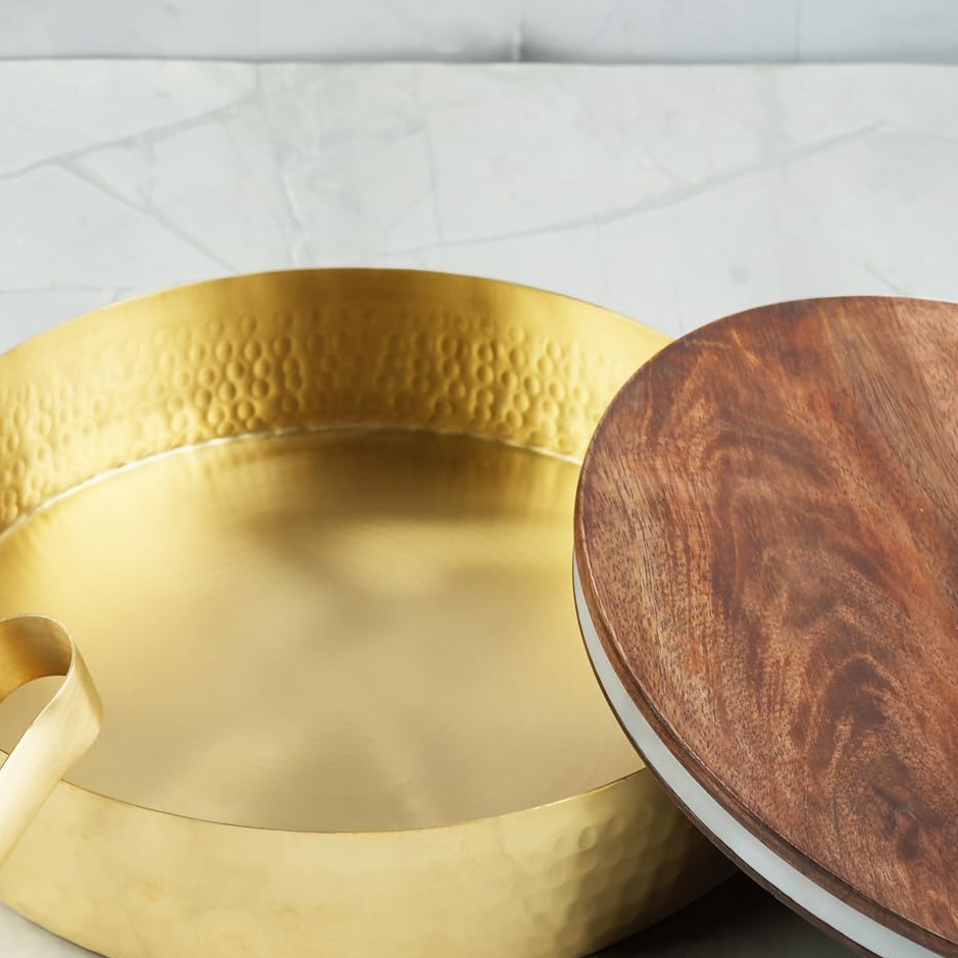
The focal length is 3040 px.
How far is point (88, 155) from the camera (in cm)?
108.1
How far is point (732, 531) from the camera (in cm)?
73.4
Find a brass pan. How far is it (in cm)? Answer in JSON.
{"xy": [291, 631], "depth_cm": 83.0}
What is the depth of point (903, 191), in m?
1.070
